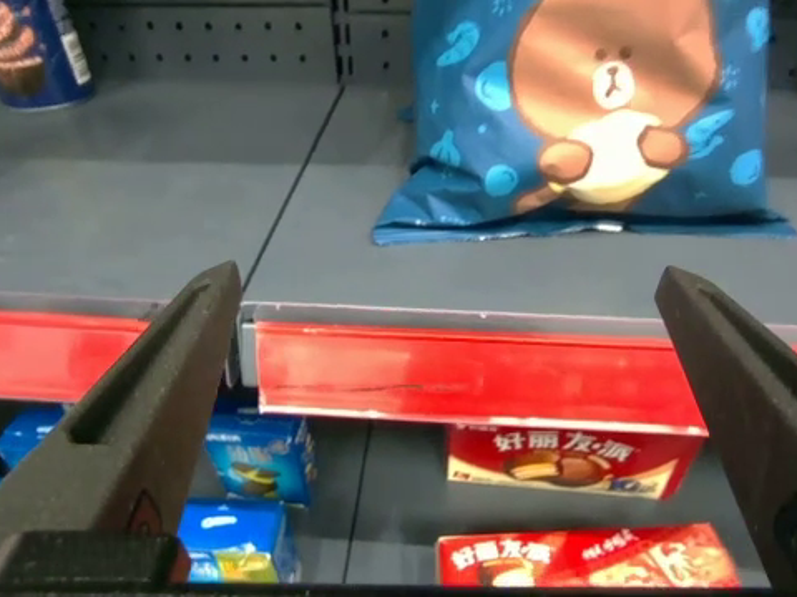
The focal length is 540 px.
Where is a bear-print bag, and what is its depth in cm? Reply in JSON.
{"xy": [588, 98], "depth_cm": 23.8}
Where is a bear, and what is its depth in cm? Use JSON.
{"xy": [613, 58], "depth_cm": 23.0}
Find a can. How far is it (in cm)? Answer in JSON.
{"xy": [27, 50], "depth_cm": 37.5}
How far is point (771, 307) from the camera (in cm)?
23.2
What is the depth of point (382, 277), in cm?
24.9
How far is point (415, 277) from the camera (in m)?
0.249
